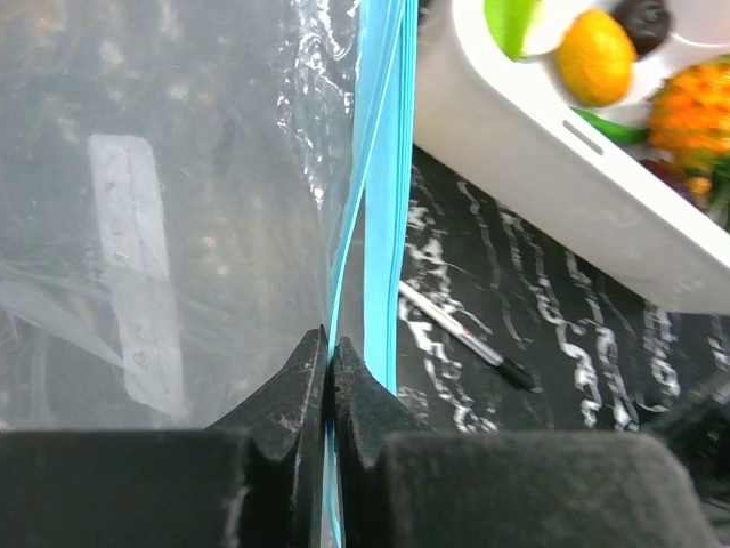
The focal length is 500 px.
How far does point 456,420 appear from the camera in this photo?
40.8 cm

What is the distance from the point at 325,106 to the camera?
38.6 centimetres

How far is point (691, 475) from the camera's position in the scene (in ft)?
1.70

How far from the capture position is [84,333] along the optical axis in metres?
0.30

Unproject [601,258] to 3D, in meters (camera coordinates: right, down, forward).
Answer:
(0.213, -0.014, 0.457)

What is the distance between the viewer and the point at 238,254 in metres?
0.34

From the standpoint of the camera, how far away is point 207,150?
344mm

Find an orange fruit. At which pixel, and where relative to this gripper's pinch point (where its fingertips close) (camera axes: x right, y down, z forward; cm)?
(595,55), offset (22.0, -21.9, 31.1)

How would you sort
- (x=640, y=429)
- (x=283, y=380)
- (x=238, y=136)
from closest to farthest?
(x=283, y=380) → (x=238, y=136) → (x=640, y=429)

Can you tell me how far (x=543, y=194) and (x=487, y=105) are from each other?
10.6 cm

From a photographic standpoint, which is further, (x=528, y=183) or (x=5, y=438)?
(x=528, y=183)

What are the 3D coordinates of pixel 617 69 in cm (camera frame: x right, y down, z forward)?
(23.1, -18.7, 46.3)

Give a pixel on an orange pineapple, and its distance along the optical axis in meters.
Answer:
[716, 114], 0.445 meters

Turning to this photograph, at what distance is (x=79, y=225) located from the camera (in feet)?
0.99

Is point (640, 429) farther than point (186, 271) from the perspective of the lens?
Yes

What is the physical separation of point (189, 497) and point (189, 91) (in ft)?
1.19

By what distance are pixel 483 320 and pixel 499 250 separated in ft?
0.21

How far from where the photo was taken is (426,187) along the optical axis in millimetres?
420

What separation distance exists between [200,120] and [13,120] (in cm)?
11.5
